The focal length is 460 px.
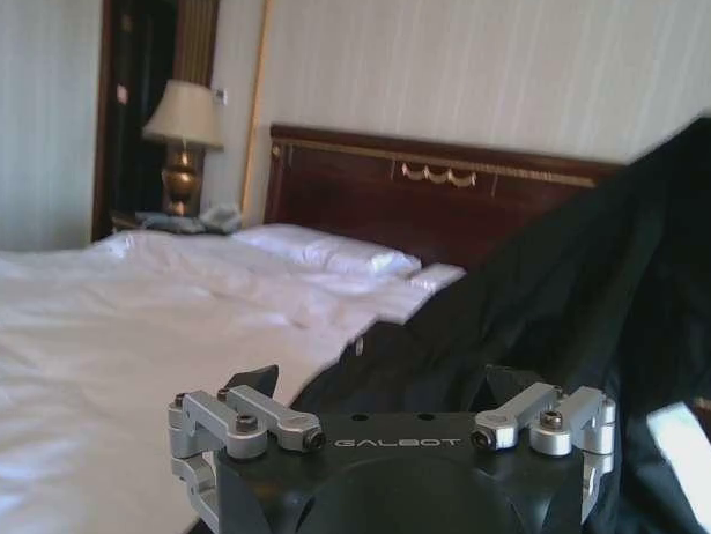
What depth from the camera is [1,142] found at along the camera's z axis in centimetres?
296.1

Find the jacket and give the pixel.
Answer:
[542, 297]

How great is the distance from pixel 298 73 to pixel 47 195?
2139 mm

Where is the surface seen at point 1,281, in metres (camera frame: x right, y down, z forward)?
(-0.873, 0.035, 1.121)

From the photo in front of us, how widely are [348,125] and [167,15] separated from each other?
209.1 cm

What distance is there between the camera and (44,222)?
3284 millimetres

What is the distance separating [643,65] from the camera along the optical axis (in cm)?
165.6

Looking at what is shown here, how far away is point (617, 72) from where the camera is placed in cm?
169.7

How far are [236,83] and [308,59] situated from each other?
521 mm

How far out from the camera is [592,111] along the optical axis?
1.75 metres

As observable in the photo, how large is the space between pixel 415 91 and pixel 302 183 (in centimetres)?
74.1

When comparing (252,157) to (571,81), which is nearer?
(571,81)

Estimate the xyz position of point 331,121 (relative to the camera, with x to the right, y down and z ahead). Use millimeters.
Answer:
(-124, -751, 2355)

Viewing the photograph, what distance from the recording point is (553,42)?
180.0 cm

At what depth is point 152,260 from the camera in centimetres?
155.5

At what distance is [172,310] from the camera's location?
1113 mm

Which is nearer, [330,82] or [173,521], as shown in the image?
[173,521]
